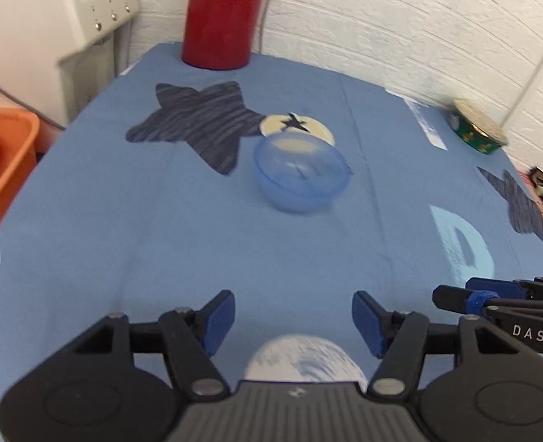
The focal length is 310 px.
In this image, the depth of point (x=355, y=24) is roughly 52.8 centimetres.
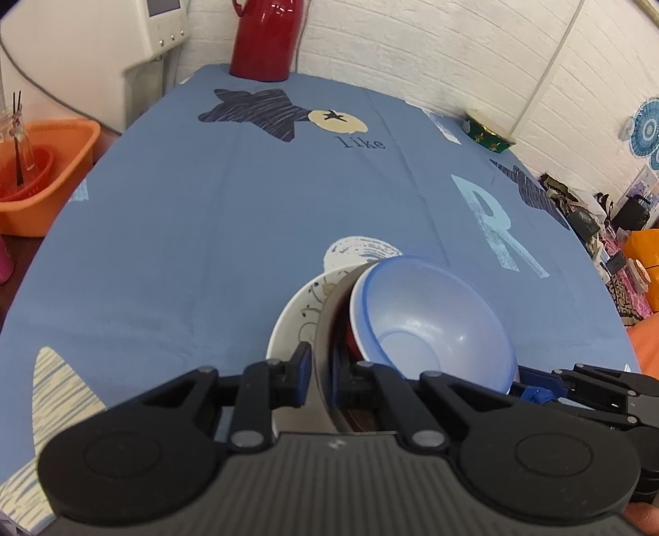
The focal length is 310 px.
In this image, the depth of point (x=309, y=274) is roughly 26.4 centimetres.
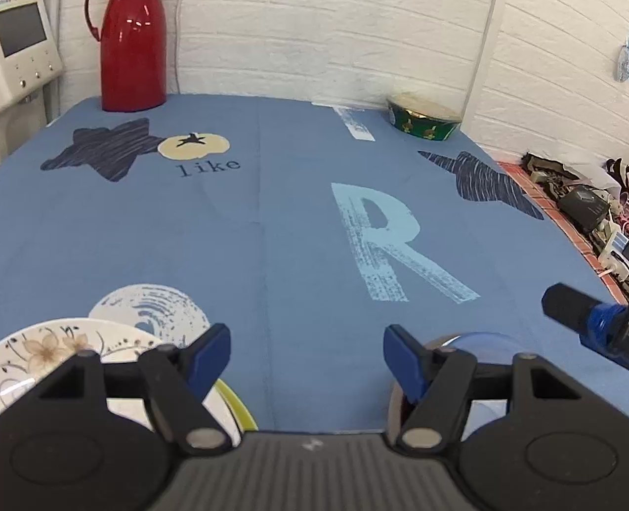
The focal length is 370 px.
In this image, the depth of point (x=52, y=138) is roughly 47.7 centimetres.
